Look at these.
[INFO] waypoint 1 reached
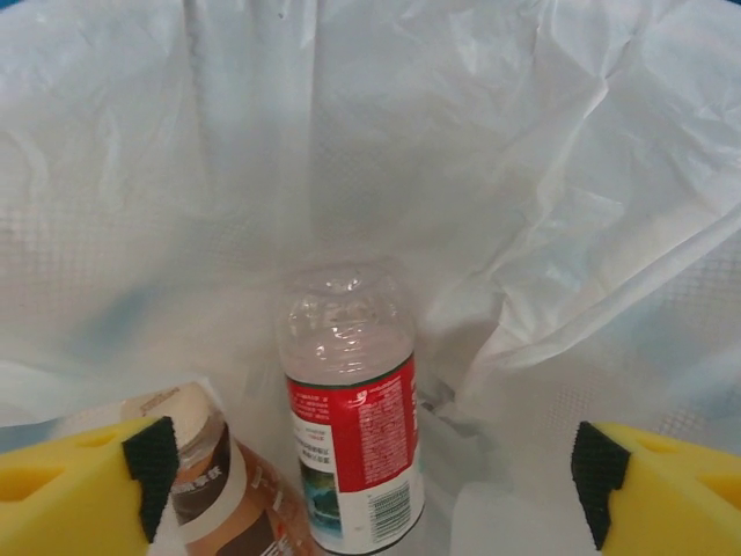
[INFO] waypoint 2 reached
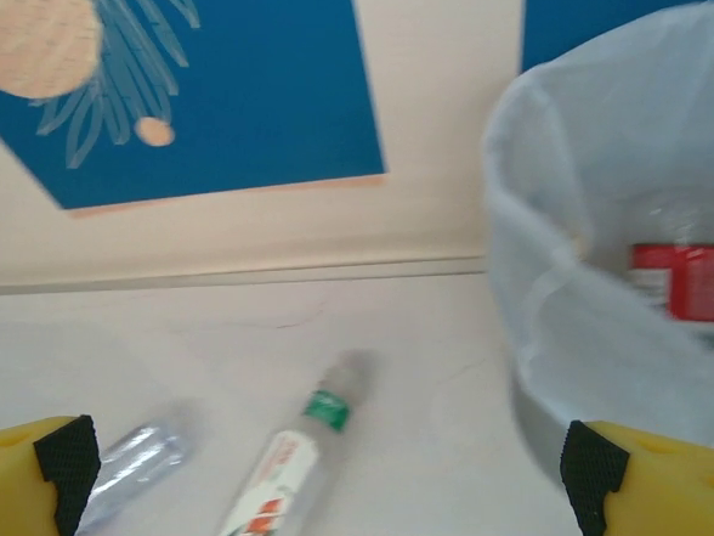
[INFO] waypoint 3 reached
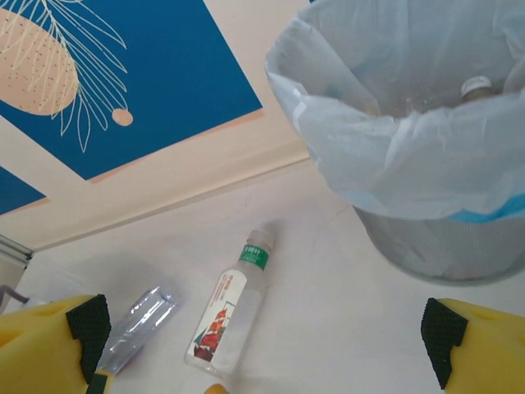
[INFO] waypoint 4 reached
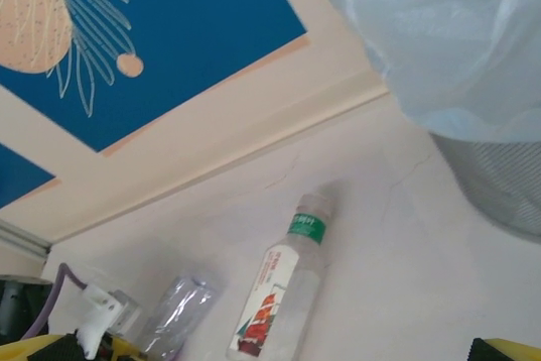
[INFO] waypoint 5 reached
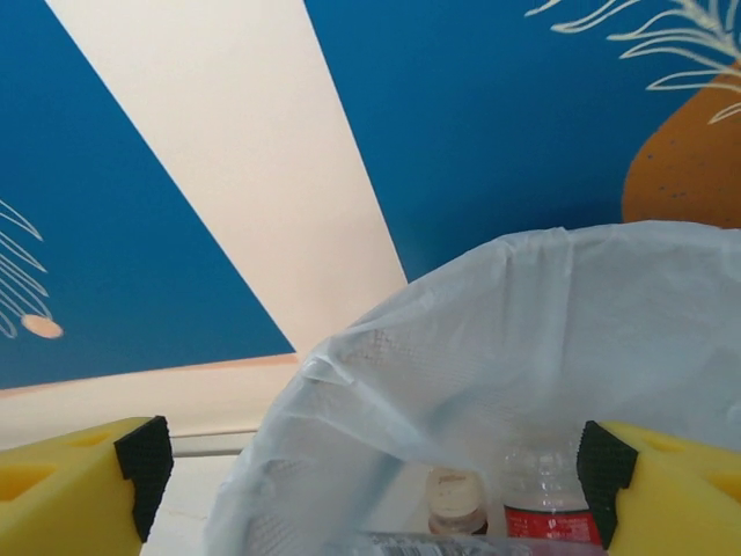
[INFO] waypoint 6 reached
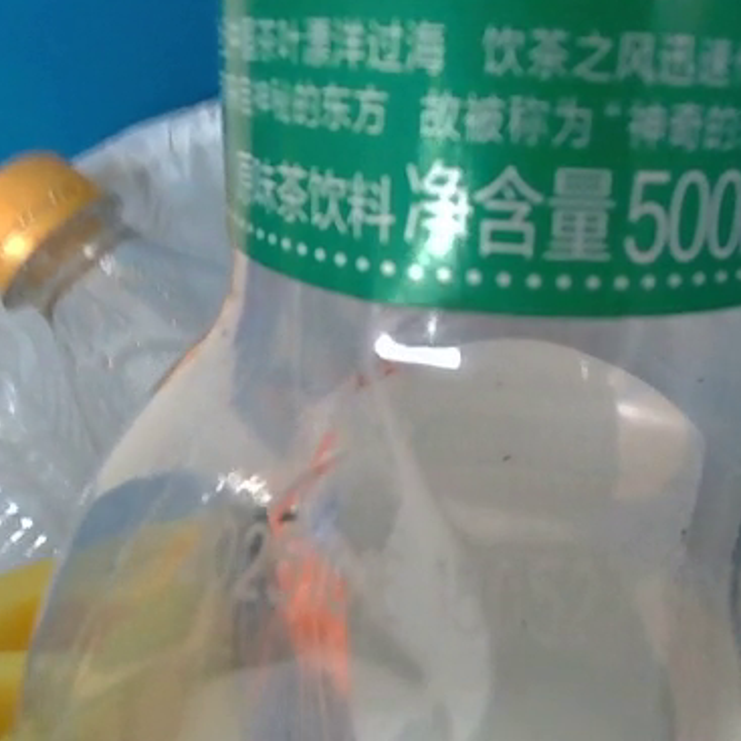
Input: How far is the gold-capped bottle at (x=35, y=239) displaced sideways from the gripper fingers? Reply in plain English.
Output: About 0.092 m left, I think.
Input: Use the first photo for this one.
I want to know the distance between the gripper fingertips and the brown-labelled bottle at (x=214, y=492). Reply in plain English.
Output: Roughly 0.136 m.
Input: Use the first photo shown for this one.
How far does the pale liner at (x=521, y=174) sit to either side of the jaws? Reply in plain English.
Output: Just about 0.045 m right.
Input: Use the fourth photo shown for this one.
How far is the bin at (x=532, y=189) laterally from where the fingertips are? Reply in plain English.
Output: It's 0.177 m right.
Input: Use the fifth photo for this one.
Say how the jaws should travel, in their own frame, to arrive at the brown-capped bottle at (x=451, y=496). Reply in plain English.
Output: Estimate: 0.047 m right, 0.168 m down and 0.116 m forward.
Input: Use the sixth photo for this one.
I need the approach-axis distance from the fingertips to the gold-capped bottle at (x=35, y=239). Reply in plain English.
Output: 0.072 m.
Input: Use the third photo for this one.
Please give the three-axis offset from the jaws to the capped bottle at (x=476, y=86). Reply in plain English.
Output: Estimate: 0.240 m right, 0.021 m up and 0.314 m forward.
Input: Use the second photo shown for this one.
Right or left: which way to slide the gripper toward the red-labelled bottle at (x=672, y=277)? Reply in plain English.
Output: Looks like right.
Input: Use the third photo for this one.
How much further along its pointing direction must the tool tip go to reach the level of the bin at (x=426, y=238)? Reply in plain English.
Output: 0.175 m in the pointing direction.
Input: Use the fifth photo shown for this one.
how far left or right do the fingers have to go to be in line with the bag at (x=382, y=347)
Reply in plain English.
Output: Looks like 0.004 m right.
